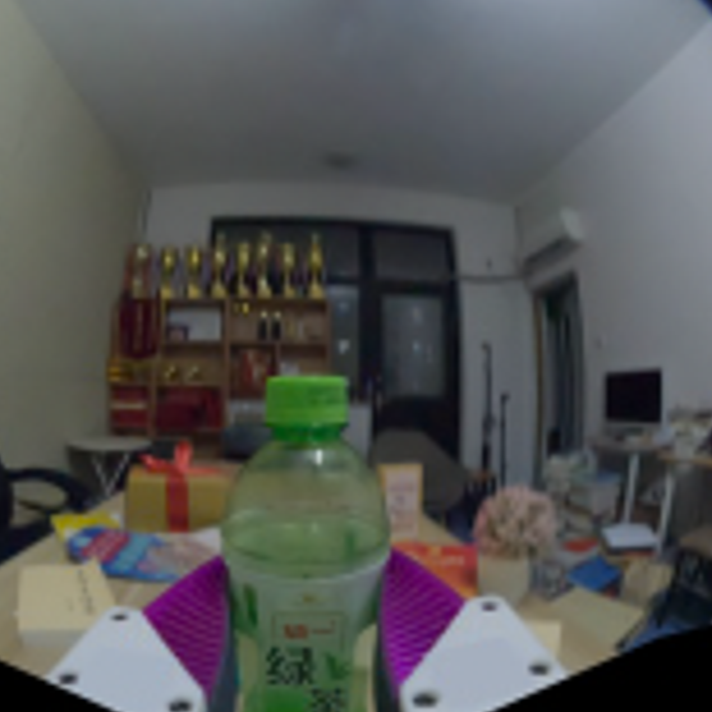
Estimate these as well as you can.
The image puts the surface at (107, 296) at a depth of 2.61 m.
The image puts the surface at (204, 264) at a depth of 3.11 m.
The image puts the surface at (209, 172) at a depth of 3.07 m.
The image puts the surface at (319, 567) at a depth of 0.09 m.
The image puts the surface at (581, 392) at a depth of 3.05 m.
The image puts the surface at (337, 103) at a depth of 2.34 m.
